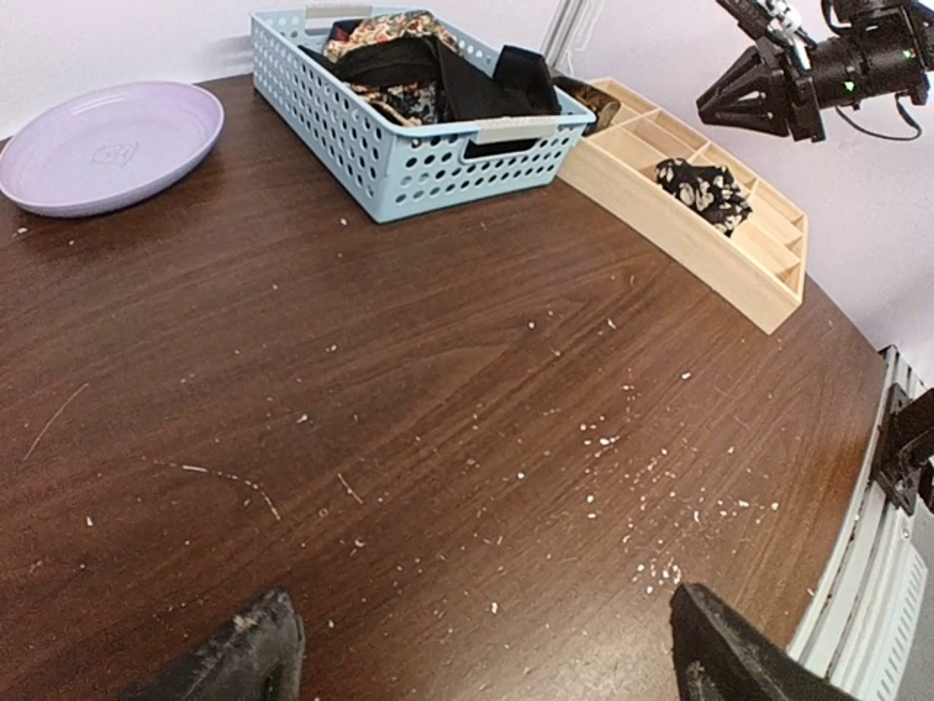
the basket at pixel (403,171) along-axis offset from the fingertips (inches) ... 10.4
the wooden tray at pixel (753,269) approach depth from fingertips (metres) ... 0.330
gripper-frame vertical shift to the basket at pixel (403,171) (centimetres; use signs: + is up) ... +7.4
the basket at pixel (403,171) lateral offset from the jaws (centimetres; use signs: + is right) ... -5.6
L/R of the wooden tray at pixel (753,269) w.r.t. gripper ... right
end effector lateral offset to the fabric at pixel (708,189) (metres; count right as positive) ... +0.201
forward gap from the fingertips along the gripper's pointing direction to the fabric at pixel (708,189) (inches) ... 14.5
